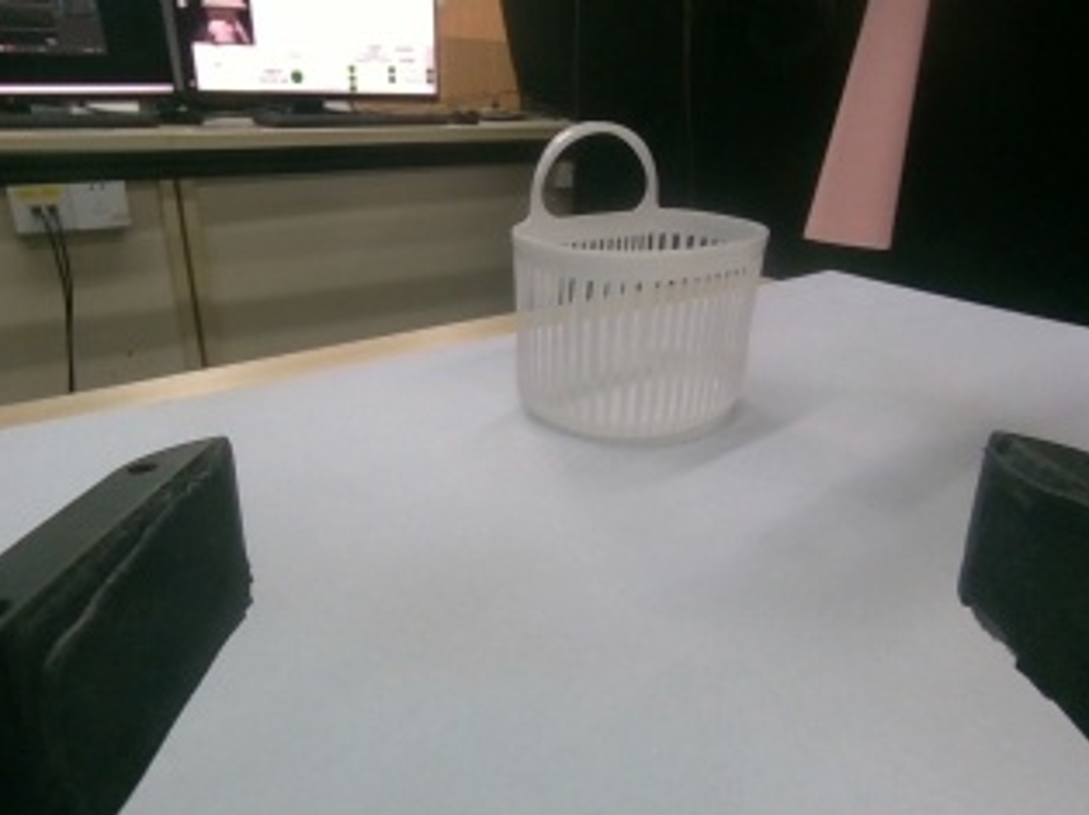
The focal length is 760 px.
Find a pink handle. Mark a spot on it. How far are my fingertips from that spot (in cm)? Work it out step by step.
Where the fingertips would meet: at (593, 466), depth ≈ 11.4 cm
Pink handle: at (872, 119), depth ≈ 27.1 cm
Ahead = object depth − fingertip depth = 27.1 − 11.4 = 15.7 cm
Right of the fingertips ≈ 11.5 cm
Down from the fingertips ≈ -11.5 cm
Straight-line distance = √(ahead² + right² + down²) = √(15.7² + 11.5² + (-11.5)²) = 22.6 cm
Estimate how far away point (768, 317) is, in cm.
56.3
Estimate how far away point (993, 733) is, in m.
0.21
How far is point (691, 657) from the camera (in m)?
0.23
